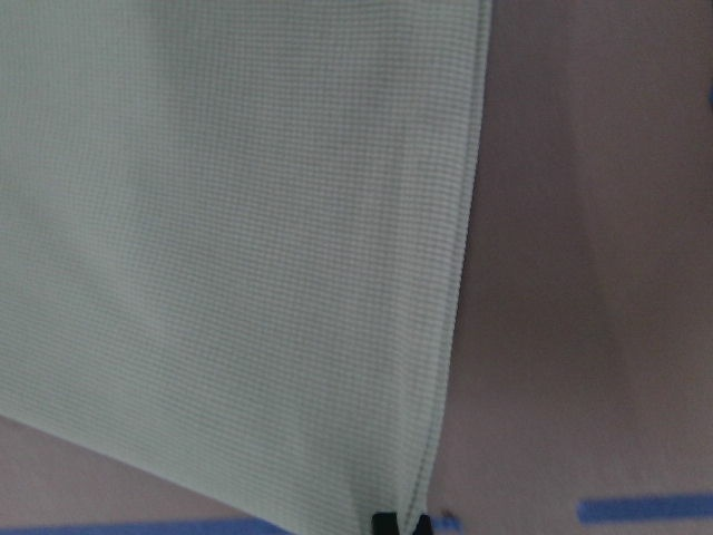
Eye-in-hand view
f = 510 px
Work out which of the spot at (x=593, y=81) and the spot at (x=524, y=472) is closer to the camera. spot at (x=593, y=81)
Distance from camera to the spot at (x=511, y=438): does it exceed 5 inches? yes
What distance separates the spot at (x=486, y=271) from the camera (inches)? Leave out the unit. 7.0
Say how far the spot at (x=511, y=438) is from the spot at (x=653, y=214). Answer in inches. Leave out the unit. 3.6
